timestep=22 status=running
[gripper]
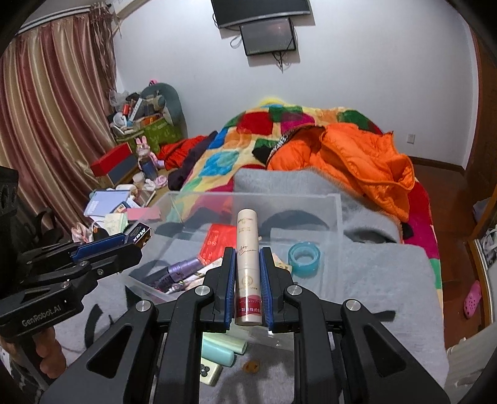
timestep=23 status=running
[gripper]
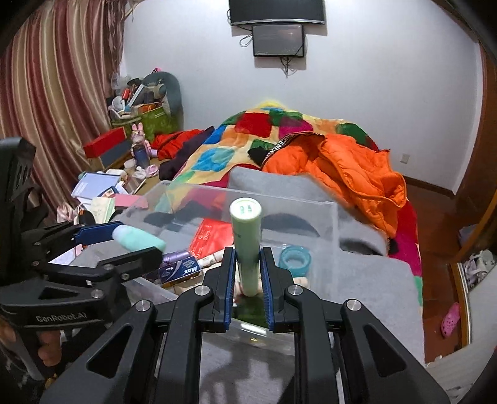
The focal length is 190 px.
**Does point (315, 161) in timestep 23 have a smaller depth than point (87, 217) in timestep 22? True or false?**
True

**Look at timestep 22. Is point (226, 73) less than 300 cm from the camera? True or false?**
True

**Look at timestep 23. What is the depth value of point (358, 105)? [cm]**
121.8 cm

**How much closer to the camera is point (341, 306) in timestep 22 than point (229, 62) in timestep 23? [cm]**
123.5 cm

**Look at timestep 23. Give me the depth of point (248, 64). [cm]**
128.2 cm

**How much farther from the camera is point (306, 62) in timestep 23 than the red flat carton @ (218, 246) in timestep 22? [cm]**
88.9 cm

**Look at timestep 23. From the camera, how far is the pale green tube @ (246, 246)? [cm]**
10.6 cm

